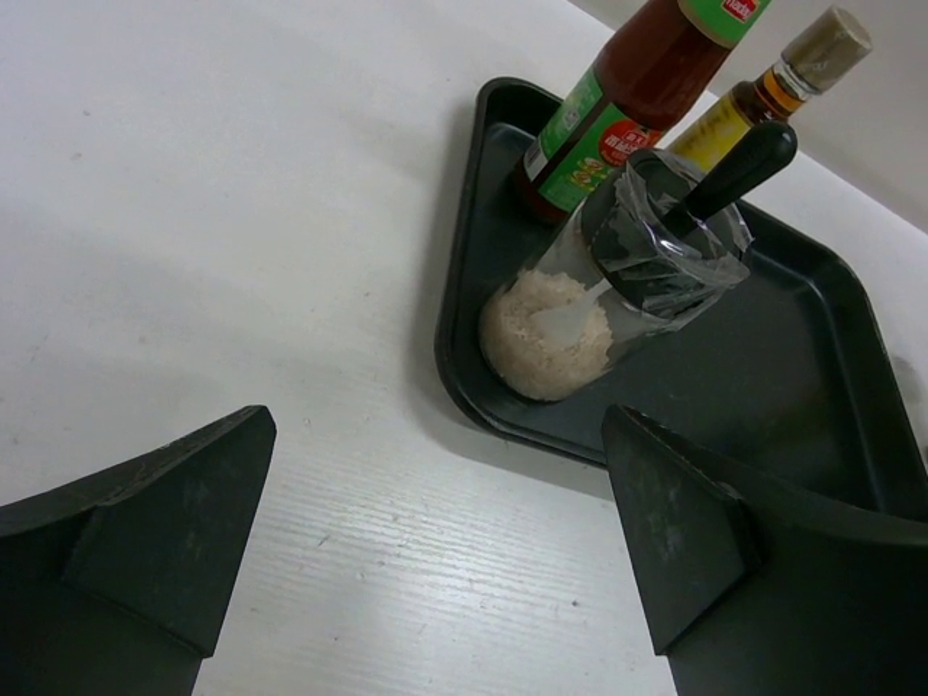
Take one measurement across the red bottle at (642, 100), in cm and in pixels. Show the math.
Real size ≈ 4.9 cm
Edge pixels: (593, 63), (673, 123)
Apparent size = √((673 − 593)² + (123 − 63)²) = 100 px
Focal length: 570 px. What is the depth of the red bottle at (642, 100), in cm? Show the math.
Depth = focal length × real size ÷ apparent size = 570 × 4.9 ÷ 100 = 27.9 cm
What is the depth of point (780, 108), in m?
0.279
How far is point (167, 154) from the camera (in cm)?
24.7
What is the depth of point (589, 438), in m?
0.280
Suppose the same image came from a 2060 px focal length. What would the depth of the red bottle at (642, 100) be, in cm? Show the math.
Depth = focal length × real size ÷ apparent size = 2060 × 4.9 ÷ 100 = 100.9 cm
